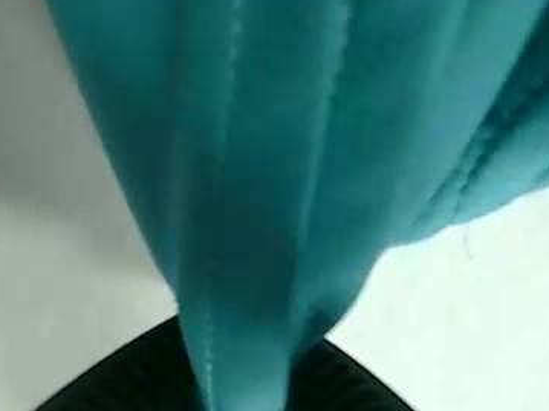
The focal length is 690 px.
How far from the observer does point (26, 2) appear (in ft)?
0.37

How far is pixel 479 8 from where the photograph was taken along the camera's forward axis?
0.10 metres

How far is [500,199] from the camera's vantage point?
11.7 centimetres

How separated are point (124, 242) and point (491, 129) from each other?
7.5 centimetres

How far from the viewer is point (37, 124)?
127mm

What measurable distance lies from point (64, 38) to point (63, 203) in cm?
3.9

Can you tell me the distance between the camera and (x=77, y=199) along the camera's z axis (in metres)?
0.14

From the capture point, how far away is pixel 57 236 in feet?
0.47

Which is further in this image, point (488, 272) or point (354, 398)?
point (488, 272)

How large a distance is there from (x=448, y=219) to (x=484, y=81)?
0.083 ft

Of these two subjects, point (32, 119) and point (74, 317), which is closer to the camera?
point (32, 119)

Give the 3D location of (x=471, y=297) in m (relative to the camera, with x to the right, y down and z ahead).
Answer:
(0.040, 0.019, 0.143)

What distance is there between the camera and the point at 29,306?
15.6cm

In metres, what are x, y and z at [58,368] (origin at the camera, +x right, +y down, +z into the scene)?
(-0.053, 0.040, 0.168)

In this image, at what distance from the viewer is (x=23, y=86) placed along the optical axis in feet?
0.40

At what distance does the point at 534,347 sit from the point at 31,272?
109 mm

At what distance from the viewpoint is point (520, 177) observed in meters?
0.11

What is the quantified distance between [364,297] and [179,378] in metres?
0.05

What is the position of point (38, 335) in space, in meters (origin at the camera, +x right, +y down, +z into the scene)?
(-0.056, 0.031, 0.161)

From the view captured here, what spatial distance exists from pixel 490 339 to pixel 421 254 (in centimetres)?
2.8
